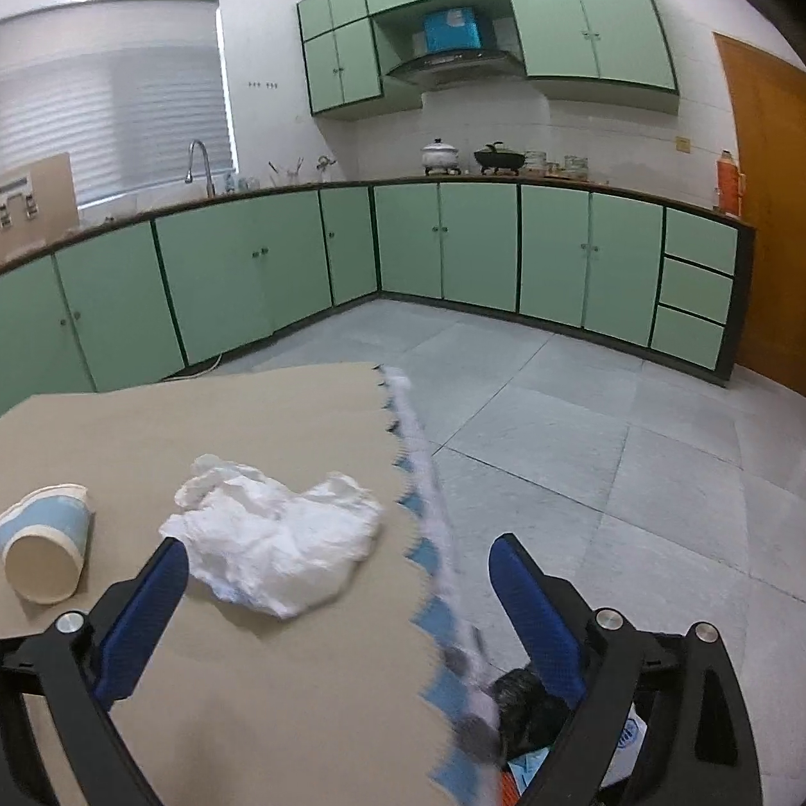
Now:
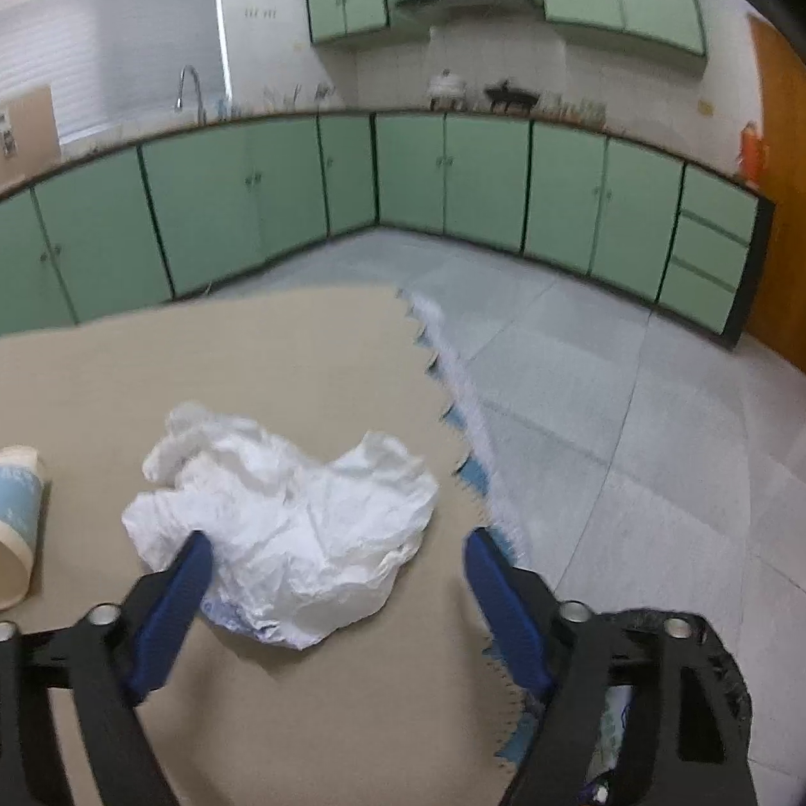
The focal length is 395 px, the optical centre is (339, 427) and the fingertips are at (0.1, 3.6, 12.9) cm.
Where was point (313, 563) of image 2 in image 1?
[290, 555]
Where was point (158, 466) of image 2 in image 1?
[186, 497]
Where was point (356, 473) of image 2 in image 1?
[322, 499]
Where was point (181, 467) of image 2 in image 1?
[202, 497]
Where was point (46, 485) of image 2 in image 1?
[92, 514]
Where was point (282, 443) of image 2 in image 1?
[274, 482]
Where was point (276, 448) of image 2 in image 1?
[270, 484]
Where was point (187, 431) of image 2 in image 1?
[207, 473]
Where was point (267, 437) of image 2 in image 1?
[264, 478]
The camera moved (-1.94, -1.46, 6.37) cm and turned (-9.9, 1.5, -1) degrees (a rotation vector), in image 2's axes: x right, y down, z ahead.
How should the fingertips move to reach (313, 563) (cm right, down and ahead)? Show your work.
Same point in image 1: (290, 555)
Lens distortion: small
Corrected for the turn = (290, 555) rotated by (9.9, -1.5, 1) degrees = (280, 482)
Disparity in y = 482 - 563 = -81 px
Pixels from centre = 482 - 427 = 55 px
Depth = (focal length * move down - pixels from centre * move ahead) / disparity = (395 * (-1.46) - 55 * 6.37) / (-81) = (-576.7 - 350.35) / (-81) = -927.05 / (-81) = 11.4 cm
Right of the camera ~ -0.8 cm
Down from the camera ~ 4.1 cm
From the fingertips = (right, down, depth) - fingertips = (-0.8, 4.1, 11.4) - (0.1, 3.6, 12.9) = (-0.9, 0.5, -1.5) cm
If I closed now, would that point be between the fingertips? yes
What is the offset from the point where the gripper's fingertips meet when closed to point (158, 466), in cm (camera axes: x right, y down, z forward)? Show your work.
Same point in image 1: (186, 497)
Lens distortion: small
Corrected for the turn = (186, 497) rotated by (9.9, -1.5, 1) degrees = (176, 426)
Disparity in y = 426 - 466 = -40 px
Pixels from centre = 426 - 427 = -1 px
Depth = (focal length * move down - pixels from centre * move ahead) / disparity = (395 * (-1.46) - (-1) * 6.37) / (-40) = (-576.7 - (-6.37)) / (-40) = -570.33 / (-40) = 14.3 cm
Right of the camera ~ -7.1 cm
Down from the camera ~ 1.5 cm
From the fingertips = (right, down, depth) - fingertips = (-7.1, 1.5, 14.3) - (0.1, 3.6, 12.9) = (-7.2, -2.1, 1.4) cm
If I closed now, would that point be between the fingertips? no
